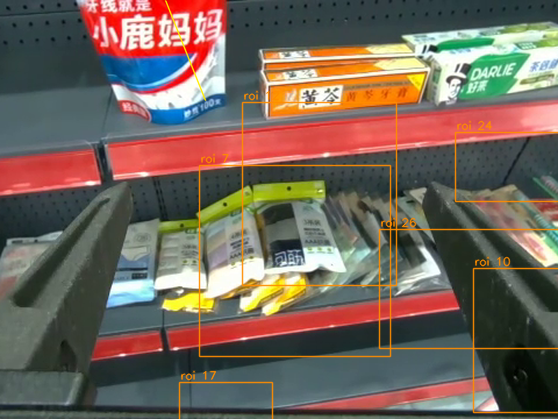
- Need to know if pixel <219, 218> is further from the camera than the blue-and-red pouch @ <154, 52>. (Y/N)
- Y
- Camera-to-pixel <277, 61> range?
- I'd say 44.9 centimetres.
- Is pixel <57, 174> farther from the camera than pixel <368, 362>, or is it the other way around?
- Pixel <368, 362>, I'd say.
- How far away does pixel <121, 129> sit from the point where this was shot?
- About 41.6 centimetres.
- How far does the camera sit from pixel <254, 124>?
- The camera is 42.4 centimetres from pixel <254, 124>.
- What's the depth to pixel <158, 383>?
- Looks like 98.5 centimetres.
